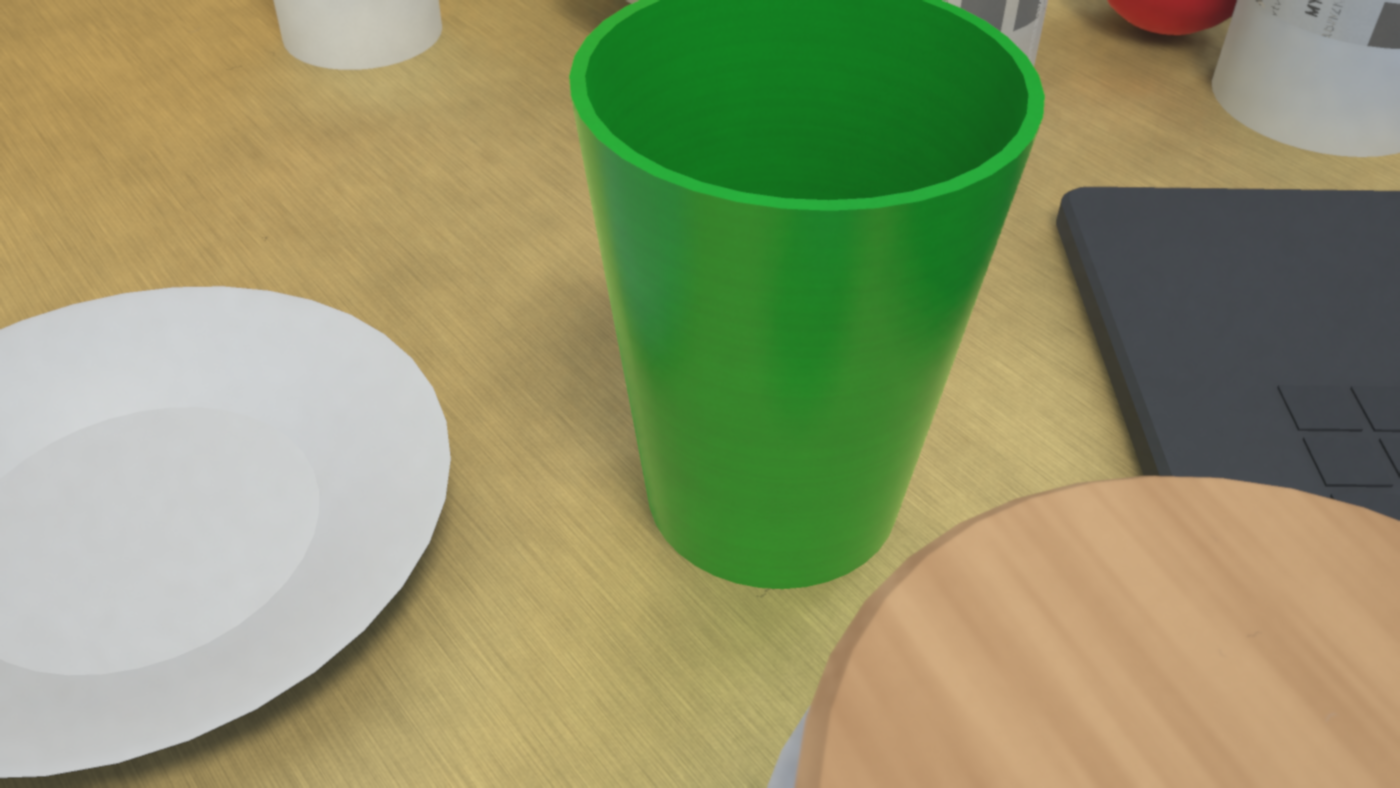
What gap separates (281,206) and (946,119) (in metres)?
0.228

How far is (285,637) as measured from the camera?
268 millimetres

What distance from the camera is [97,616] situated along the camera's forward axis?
11.11 inches

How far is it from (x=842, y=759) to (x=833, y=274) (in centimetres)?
12.7

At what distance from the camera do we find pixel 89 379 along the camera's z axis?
0.330 meters

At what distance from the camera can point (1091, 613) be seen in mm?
115

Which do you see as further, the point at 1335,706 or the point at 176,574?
the point at 176,574

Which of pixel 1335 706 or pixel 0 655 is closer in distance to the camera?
pixel 1335 706

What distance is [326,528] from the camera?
0.300m

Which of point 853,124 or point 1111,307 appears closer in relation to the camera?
point 853,124

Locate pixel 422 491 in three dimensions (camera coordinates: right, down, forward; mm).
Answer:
(-64, 22, 294)

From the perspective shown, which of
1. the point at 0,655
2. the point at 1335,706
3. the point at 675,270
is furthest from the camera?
the point at 0,655

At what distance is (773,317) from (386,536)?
112 mm

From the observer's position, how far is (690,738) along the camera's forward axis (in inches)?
10.50

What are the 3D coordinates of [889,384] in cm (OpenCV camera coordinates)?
(3.7, -0.2, 24.8)

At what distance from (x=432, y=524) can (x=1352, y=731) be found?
0.212 metres

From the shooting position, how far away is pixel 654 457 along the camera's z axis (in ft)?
0.928

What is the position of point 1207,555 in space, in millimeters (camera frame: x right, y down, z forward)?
(48, 15, 120)

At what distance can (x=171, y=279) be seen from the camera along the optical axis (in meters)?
0.377

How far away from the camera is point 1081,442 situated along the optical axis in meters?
0.333

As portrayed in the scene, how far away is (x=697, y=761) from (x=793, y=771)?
14.6 centimetres

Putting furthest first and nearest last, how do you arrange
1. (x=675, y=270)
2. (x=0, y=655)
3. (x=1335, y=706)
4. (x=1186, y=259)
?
1. (x=1186, y=259)
2. (x=0, y=655)
3. (x=675, y=270)
4. (x=1335, y=706)

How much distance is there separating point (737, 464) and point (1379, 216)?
24.6 centimetres
